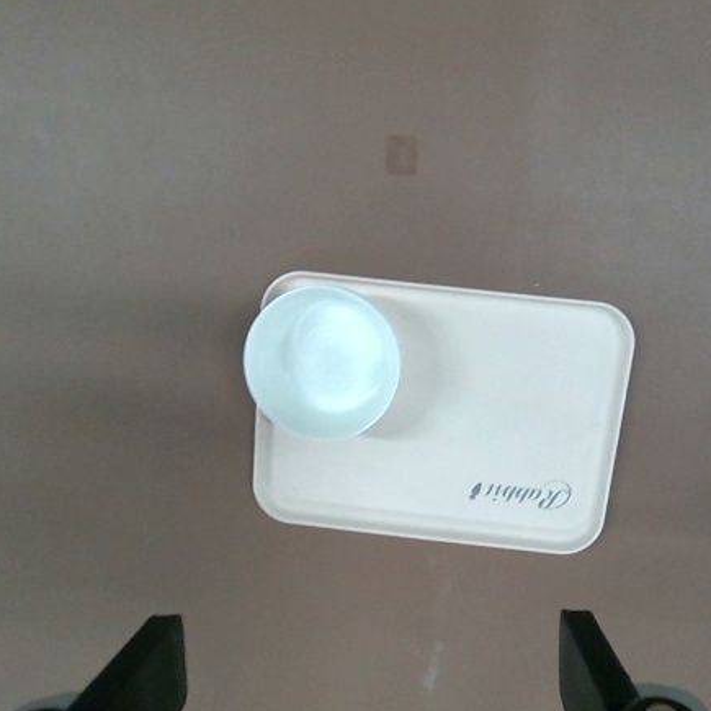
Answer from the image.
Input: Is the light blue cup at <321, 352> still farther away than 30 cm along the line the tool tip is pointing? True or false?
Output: true
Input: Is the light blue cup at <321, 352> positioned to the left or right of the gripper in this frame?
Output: left
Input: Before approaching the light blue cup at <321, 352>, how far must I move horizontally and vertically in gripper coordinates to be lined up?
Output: 6.8 cm to the left, 5.7 cm up
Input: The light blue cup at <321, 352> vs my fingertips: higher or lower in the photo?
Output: higher
